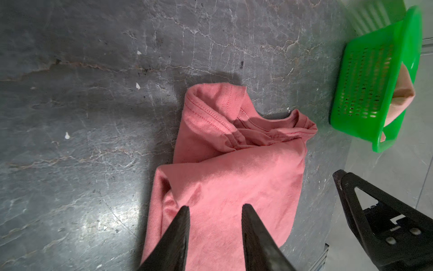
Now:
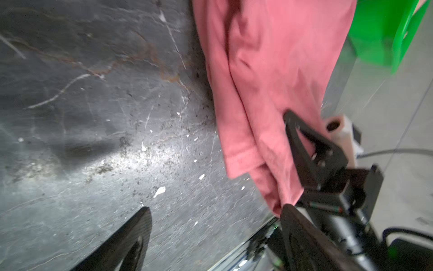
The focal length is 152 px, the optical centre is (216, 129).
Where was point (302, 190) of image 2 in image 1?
out of view
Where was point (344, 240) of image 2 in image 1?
out of view
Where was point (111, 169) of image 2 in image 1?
out of view
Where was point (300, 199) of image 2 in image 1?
out of view
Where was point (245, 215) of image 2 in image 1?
out of view
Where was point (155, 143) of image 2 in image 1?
out of view
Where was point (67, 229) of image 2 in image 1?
out of view
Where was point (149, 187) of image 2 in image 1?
out of view
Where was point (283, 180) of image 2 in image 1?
out of view
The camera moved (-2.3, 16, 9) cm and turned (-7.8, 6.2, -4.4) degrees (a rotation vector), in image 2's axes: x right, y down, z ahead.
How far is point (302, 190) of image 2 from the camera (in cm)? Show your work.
In image 1: out of view, so can't triangulate
Depth by eye ≈ 15.7 cm
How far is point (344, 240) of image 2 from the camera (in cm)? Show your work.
In image 1: out of view, so can't triangulate
Depth by eye ≈ 16.1 cm
